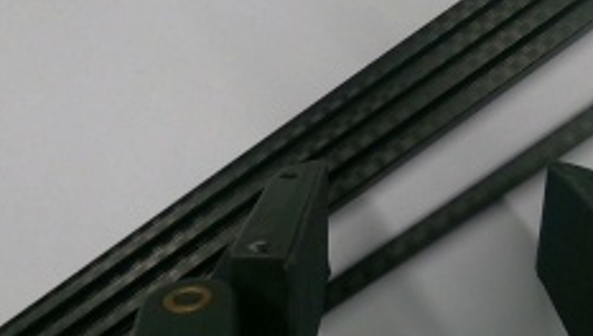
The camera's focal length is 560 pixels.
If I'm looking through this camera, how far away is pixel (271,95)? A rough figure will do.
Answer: 5 inches
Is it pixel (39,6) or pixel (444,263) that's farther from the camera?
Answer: Pixel (39,6)
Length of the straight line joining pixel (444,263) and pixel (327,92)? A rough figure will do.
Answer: 2 inches
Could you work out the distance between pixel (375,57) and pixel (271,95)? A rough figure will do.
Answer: 1 inch
